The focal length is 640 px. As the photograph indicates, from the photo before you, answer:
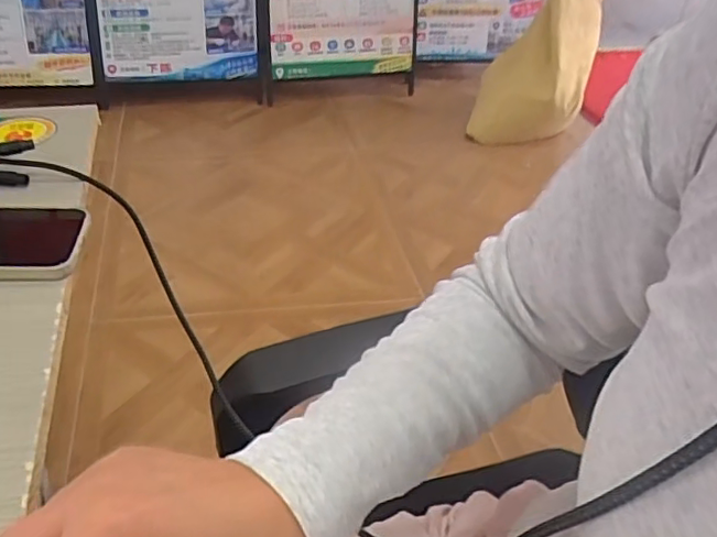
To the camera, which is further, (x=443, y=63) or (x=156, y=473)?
(x=443, y=63)

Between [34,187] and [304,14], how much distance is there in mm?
1922

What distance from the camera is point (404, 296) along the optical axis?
1.518 metres

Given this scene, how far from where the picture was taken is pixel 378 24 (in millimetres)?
2290

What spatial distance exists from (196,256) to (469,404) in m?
1.322

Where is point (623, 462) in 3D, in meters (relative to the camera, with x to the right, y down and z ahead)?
(0.082, 0.061, 0.216)

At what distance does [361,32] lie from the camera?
2.292m

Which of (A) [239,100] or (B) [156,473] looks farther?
(A) [239,100]

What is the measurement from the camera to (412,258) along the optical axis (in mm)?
1713

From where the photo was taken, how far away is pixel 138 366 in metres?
1.272

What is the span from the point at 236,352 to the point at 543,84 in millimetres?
1376

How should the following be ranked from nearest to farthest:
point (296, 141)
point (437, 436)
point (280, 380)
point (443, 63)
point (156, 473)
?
point (156, 473)
point (437, 436)
point (280, 380)
point (296, 141)
point (443, 63)

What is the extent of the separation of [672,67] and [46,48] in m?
2.339

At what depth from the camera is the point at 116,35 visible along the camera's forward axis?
2152 mm

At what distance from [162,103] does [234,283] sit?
97.6 cm

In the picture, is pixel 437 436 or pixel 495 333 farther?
pixel 495 333

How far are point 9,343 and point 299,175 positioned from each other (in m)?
1.580

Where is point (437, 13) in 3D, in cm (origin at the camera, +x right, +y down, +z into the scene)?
(27.8, -94.5, 240.6)

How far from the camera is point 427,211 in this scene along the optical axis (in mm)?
1896

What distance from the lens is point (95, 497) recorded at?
217 millimetres

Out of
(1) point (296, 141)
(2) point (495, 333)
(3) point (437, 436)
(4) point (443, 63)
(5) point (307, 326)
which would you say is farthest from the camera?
(4) point (443, 63)

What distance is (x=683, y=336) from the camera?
0.207m

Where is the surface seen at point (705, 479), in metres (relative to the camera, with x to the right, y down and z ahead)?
(0.095, 0.059, 0.194)
